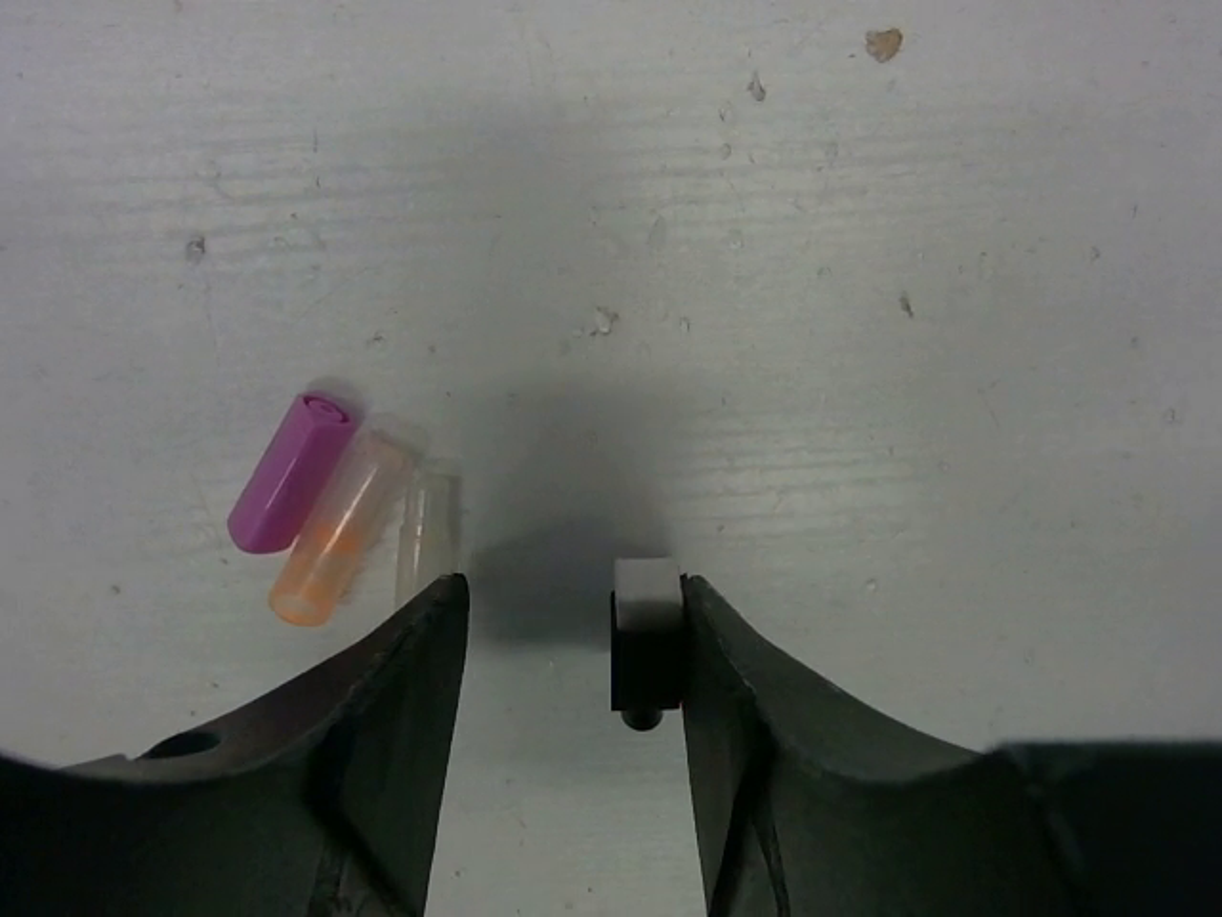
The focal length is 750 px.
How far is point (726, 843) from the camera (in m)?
0.091
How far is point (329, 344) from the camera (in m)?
0.139
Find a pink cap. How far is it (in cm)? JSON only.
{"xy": [316, 430], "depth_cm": 13.6}
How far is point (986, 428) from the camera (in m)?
0.155
